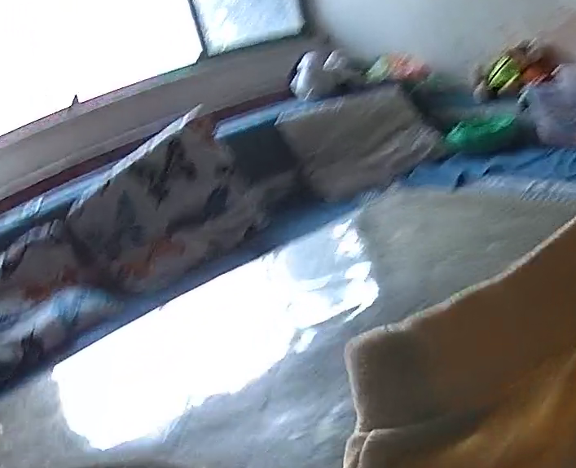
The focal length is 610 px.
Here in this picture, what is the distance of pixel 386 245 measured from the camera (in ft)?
1.916

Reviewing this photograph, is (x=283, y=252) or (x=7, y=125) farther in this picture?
(x=7, y=125)

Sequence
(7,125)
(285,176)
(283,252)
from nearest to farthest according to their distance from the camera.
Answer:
(283,252) → (285,176) → (7,125)

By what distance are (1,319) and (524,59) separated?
205.8 centimetres

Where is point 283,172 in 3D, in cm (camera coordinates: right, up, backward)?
(-1.8, 23.8, -232.7)

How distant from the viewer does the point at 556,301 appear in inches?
6.59

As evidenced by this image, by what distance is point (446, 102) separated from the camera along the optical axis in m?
2.548

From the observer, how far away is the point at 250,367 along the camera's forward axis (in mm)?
422

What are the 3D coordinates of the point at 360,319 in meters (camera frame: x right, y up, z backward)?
(0.054, -0.063, -0.445)

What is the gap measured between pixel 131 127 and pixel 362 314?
2.519 meters

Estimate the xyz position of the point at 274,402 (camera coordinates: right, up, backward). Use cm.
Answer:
(-0.9, -10.4, -36.4)

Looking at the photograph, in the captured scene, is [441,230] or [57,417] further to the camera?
[441,230]

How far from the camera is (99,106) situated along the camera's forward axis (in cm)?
269.9

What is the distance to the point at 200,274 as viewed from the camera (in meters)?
1.869

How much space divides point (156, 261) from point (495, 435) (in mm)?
1835

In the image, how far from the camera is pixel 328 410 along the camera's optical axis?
337 mm

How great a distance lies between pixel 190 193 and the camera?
6.682 feet

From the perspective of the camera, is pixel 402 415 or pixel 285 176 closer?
pixel 402 415

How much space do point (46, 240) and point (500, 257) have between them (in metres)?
1.656

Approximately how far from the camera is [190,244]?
1.973 metres

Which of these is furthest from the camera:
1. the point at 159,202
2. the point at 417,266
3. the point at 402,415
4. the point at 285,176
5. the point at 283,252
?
the point at 285,176

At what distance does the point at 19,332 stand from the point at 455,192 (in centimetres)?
132.2

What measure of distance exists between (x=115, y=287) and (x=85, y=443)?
1.549m
